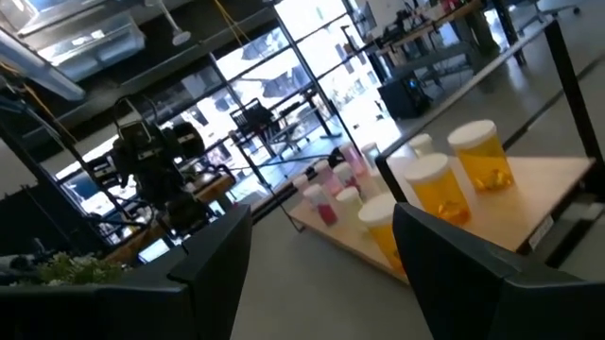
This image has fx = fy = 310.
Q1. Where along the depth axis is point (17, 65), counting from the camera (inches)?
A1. It's roughly 106.9 in from the lens.

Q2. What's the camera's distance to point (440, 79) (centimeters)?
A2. 312.2 cm or so.

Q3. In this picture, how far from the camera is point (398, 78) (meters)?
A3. Approximately 3.166 m.

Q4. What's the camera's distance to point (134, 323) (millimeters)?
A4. About 43 mm from the camera.

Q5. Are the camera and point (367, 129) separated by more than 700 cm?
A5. no

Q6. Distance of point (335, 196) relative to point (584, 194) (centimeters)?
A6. Somewhere around 22.0 cm.

